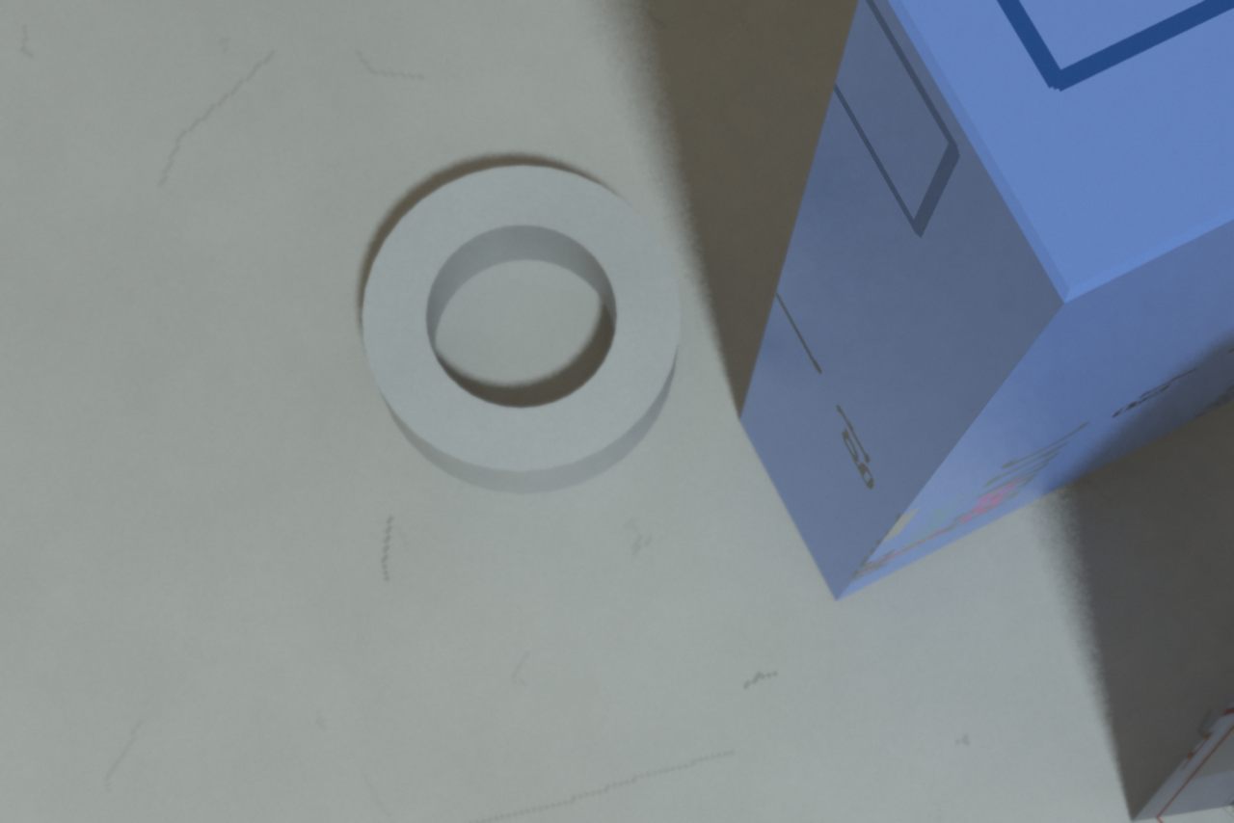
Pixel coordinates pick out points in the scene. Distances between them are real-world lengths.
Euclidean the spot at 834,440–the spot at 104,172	152 mm
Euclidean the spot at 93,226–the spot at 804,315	151 mm
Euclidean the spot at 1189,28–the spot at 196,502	215 mm
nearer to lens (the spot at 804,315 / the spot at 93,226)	the spot at 804,315
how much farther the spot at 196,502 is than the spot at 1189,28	169 mm
